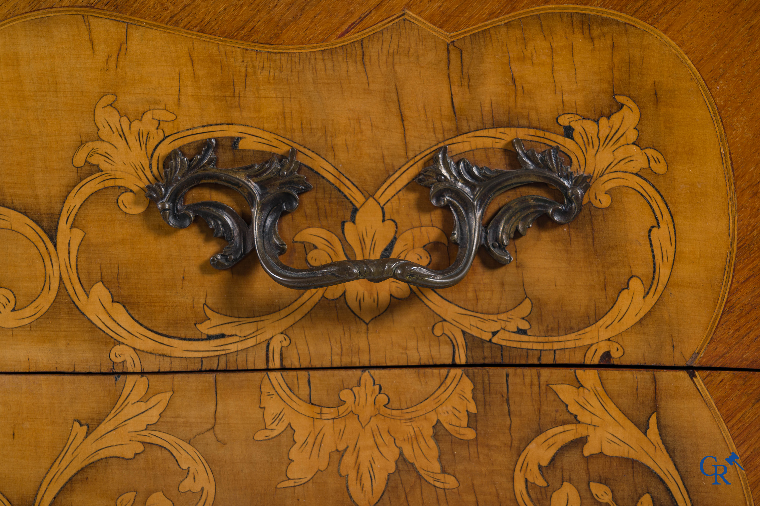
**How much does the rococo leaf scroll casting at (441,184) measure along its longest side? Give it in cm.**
16.0 cm

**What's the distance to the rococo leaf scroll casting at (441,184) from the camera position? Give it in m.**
0.232 m

